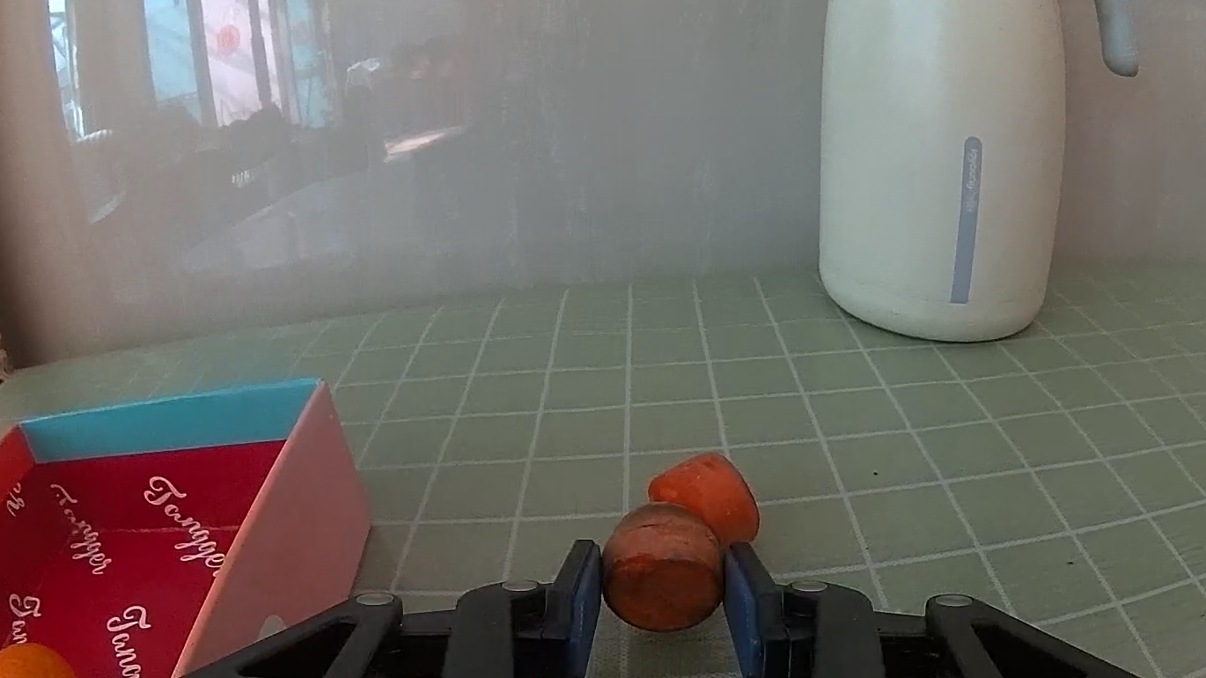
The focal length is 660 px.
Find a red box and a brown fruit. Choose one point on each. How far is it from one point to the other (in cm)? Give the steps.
Red box: pixel (143, 540), depth ≈ 20.0 cm
Brown fruit: pixel (661, 552), depth ≈ 13.7 cm
Gap in the image plane ≈ 21.1 cm
Depth gap = 20.0 - 13.7 = 6.3 cm
Total distance = √(gap in the image plane² + depth gap²) = √(21.1² + 6.3²) = 22.0 cm
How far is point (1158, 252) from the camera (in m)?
0.397
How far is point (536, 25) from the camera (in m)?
0.339
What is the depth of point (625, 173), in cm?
38.5
